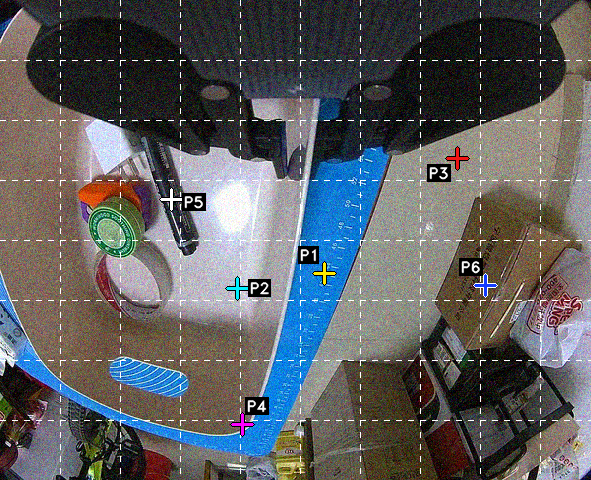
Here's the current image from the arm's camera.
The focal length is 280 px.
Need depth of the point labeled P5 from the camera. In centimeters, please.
20.0
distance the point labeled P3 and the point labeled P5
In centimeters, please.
73.4
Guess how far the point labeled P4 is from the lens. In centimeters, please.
17.1
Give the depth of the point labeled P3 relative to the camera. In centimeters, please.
64.3
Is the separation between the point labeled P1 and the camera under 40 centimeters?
yep
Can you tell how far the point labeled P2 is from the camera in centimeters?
25.4
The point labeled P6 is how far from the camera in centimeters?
60.5
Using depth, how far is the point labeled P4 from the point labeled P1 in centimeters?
14.3
